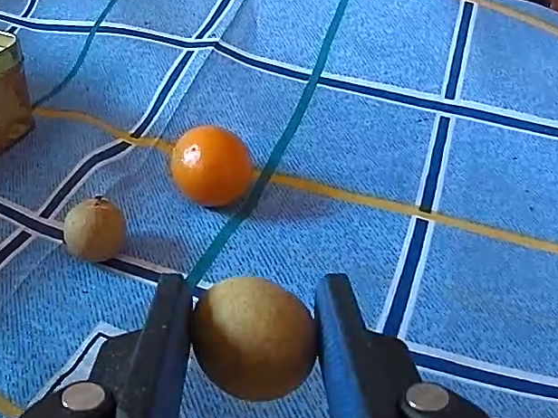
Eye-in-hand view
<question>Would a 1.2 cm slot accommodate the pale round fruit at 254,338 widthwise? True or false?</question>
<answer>false</answer>
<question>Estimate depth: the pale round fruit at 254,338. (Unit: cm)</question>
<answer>I'd estimate 10.5 cm.</answer>
